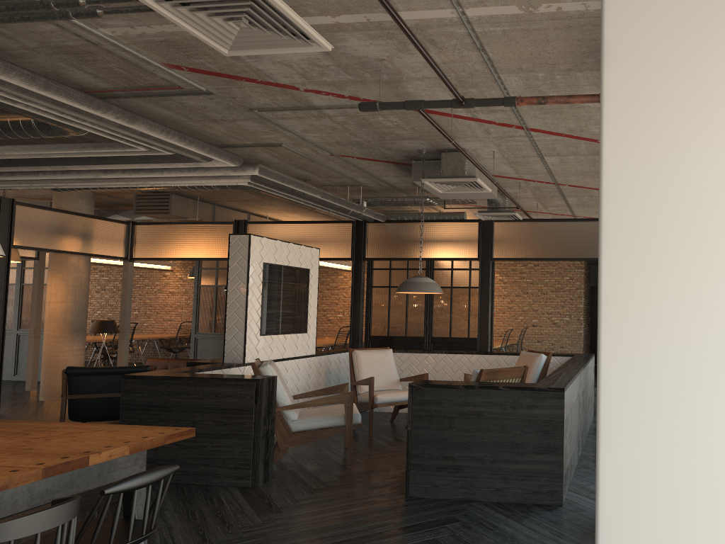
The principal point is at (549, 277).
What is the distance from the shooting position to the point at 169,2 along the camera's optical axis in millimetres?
2613

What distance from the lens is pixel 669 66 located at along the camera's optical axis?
84 cm

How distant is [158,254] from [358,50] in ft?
24.4

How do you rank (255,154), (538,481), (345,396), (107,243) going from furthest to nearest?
(107,243) > (255,154) > (345,396) > (538,481)

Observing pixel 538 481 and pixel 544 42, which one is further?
pixel 538 481

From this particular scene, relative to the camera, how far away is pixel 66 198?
8.68 meters

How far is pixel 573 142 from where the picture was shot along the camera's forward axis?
19.7 ft

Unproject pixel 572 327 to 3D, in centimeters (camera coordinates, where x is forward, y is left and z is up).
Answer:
(1321, -52, -111)

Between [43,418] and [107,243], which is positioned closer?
[43,418]

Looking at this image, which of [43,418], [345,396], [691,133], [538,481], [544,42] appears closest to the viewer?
[691,133]

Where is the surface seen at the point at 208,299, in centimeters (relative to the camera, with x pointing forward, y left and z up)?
(1038, 601, -38)

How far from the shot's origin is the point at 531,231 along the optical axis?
339 inches

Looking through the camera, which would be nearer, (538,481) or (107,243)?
(538,481)

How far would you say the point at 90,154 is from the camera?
529 centimetres

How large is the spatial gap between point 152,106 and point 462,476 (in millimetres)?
4142

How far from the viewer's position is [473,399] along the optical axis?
429cm

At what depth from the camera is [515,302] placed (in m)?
13.4

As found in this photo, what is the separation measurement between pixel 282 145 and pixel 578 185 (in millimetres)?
3705

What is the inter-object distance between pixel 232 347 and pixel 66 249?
184 inches

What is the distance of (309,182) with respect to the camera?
26.4ft

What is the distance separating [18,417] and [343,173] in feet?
16.1

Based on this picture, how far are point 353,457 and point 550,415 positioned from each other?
7.61ft

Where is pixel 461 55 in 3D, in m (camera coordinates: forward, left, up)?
(4.01, 0.60, 1.51)
